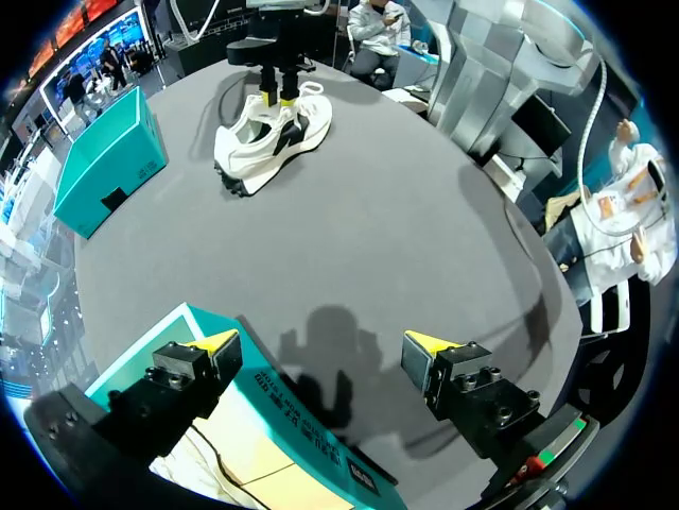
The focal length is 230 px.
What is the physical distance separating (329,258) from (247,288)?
0.418 feet

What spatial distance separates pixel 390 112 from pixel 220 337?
1.986 feet

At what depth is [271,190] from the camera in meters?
0.369

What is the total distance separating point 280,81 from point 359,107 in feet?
0.919

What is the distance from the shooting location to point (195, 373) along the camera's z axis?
0.060 meters

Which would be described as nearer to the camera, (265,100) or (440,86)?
(265,100)

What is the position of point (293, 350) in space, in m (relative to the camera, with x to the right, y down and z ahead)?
(-0.052, 0.128, 0.279)

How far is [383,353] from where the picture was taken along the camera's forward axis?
284 millimetres

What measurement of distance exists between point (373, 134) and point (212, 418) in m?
0.609

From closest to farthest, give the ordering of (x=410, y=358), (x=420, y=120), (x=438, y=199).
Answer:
(x=410, y=358) → (x=438, y=199) → (x=420, y=120)

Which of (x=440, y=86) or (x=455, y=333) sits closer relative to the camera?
(x=455, y=333)

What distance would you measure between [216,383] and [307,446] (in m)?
0.137

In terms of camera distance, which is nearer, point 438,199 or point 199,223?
point 199,223

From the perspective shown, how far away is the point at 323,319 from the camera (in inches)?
11.71

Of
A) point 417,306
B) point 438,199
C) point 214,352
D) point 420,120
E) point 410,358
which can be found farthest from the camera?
point 420,120

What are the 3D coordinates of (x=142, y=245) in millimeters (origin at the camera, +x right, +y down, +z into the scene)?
(-358, -16, 311)

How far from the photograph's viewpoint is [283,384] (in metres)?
0.251

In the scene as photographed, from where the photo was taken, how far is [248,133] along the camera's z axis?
340mm

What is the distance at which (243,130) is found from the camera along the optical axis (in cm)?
32.6

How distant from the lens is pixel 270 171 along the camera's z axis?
0.359 meters

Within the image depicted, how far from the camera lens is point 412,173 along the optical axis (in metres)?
0.407

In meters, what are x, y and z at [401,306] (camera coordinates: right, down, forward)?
(0.101, 0.076, 0.311)

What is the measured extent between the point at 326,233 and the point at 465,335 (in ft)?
0.916
